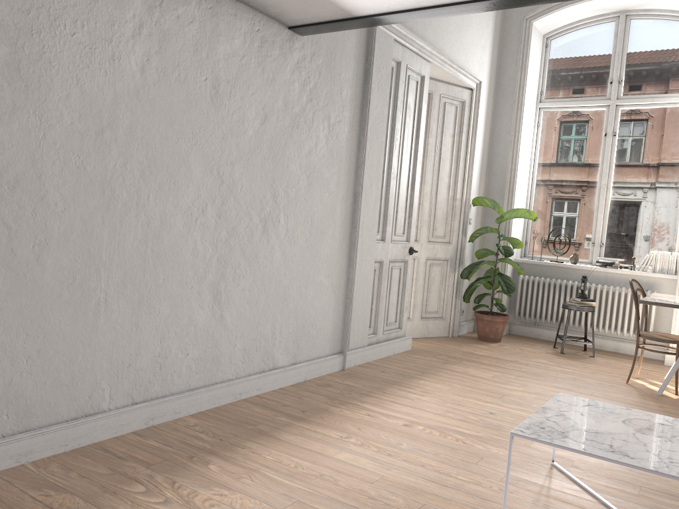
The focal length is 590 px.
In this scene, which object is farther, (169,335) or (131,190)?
(169,335)

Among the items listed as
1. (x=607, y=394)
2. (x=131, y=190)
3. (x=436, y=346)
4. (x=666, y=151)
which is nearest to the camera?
(x=131, y=190)

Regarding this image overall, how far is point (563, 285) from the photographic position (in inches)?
269

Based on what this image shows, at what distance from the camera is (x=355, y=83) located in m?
4.61

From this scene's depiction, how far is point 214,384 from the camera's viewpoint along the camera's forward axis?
12.0 feet

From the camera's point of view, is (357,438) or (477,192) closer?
(357,438)

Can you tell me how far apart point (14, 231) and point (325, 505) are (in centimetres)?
179

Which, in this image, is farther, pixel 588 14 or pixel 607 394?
pixel 588 14

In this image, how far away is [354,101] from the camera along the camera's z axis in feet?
15.2

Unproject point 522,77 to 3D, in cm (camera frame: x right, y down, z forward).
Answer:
(217, -217, 699)

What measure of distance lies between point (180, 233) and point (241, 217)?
19.8 inches

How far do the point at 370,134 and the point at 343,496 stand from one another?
3100 millimetres

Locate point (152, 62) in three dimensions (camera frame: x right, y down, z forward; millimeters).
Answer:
(-966, -1020, 3043)

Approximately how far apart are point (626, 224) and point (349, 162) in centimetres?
395

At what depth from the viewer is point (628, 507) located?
2.74m

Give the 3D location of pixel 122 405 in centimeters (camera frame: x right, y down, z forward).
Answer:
(-115, 77, 311)

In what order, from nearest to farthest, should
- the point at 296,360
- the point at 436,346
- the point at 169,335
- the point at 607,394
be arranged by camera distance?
the point at 169,335
the point at 296,360
the point at 607,394
the point at 436,346

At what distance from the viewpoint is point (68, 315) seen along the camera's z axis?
2800 mm

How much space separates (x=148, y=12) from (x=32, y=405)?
2.00 metres

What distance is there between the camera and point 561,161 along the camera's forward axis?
7.24m

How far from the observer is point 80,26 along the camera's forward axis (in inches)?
106

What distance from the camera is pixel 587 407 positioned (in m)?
2.91

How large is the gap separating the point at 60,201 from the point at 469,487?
7.68 feet
